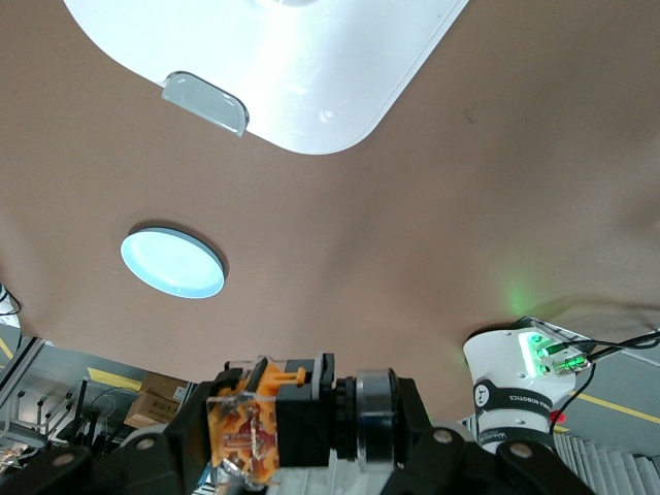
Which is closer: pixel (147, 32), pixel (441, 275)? pixel (147, 32)
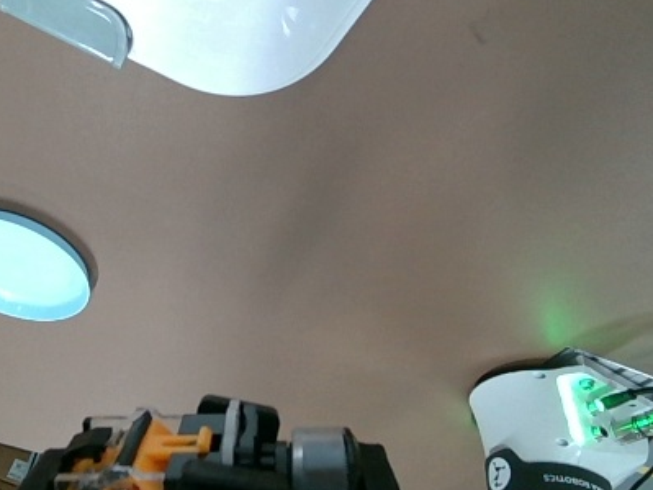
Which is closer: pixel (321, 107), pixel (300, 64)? pixel (300, 64)
